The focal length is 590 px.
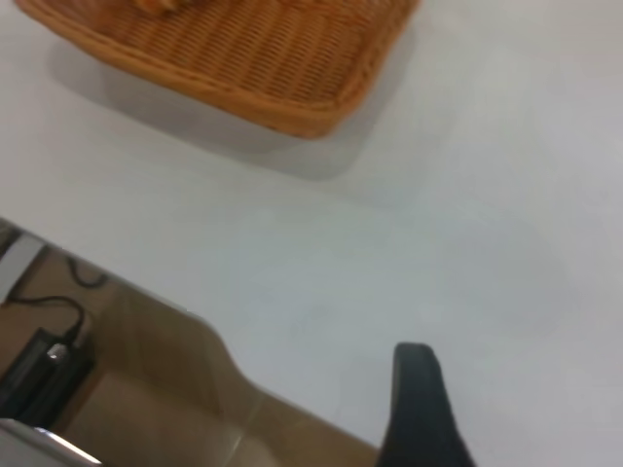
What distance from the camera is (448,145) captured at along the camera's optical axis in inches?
19.92

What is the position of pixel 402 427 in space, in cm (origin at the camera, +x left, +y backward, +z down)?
(-1.5, -9.3, 3.0)

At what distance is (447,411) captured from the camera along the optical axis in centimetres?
9.9

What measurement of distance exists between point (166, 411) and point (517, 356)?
89.3 cm

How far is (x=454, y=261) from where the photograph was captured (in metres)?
0.466

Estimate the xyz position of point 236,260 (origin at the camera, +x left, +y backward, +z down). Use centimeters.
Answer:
(5.5, -46.0, 1.7)

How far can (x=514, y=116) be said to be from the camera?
20.42 inches

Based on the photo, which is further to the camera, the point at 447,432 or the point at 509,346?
the point at 509,346

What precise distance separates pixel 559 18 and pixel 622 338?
0.303m

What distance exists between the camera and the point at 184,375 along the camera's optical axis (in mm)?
1205

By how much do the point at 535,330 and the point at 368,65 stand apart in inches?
9.14

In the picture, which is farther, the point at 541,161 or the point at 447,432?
the point at 541,161

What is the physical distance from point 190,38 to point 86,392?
2.911 ft

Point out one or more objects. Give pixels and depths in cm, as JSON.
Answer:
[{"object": "basket", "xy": [242, 58], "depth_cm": 52.1}, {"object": "dark box", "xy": [44, 359], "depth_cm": 115.1}]

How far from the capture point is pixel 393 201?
0.484m

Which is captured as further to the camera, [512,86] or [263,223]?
[512,86]

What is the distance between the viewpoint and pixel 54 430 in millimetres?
1159

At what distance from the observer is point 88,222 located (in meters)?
0.467
